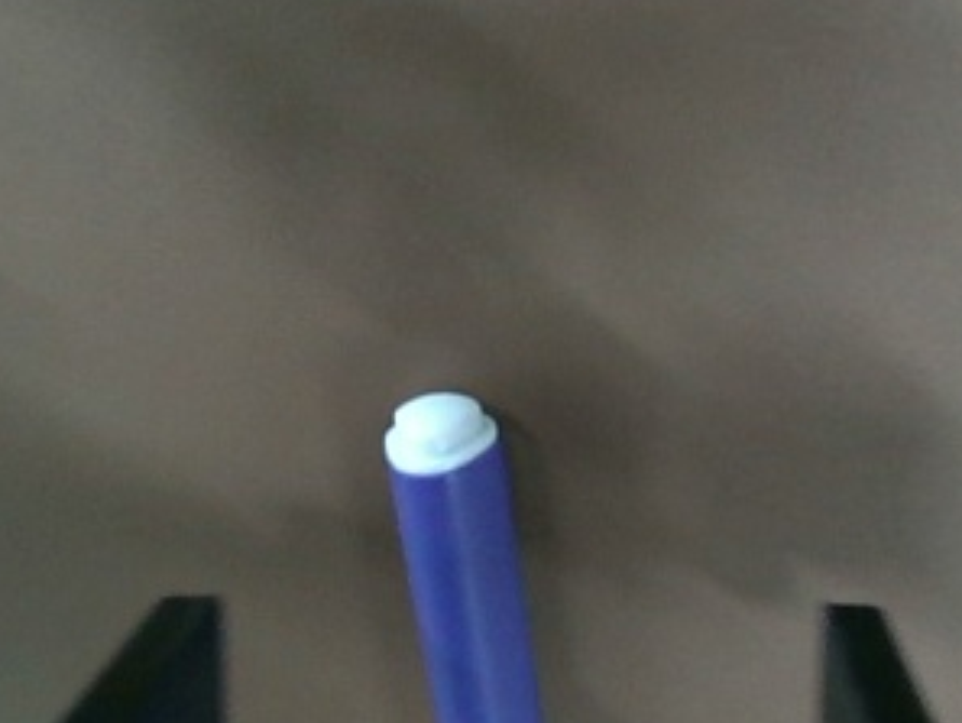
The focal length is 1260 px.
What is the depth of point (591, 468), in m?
0.17
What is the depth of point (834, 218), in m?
0.16
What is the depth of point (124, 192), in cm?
16.3
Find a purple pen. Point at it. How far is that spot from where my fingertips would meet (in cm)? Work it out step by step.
Where the fingertips would meet: at (520, 651), depth ~ 16.4 cm
Purple pen: at (448, 471), depth ~ 15.4 cm
Forward = object depth - fingertip depth = 15.4 - 16.4 = -1.0 cm
Right of the fingertips ~ -0.8 cm
Down from the fingertips ~ -2.6 cm
Straight-line distance = sqrt(forward**2 + right**2 + down**2) = sqrt((-1.0)**2 + (-0.8)**2 + (-2.6)**2) = 2.9 cm
